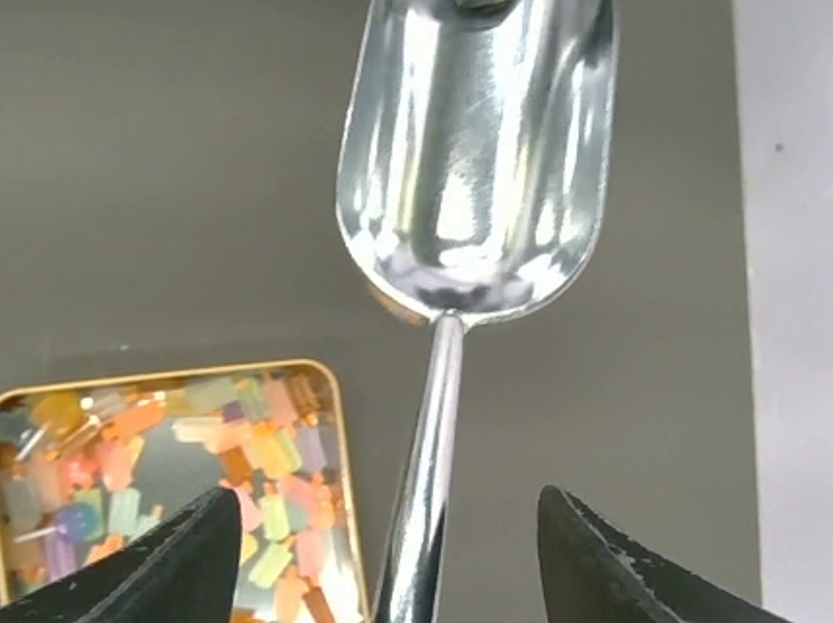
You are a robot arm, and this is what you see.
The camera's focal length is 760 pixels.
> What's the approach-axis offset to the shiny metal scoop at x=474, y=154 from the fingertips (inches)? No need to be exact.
3
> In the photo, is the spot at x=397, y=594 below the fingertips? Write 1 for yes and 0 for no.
1
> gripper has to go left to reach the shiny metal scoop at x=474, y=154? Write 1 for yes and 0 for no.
0
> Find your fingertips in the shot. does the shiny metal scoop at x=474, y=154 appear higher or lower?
higher
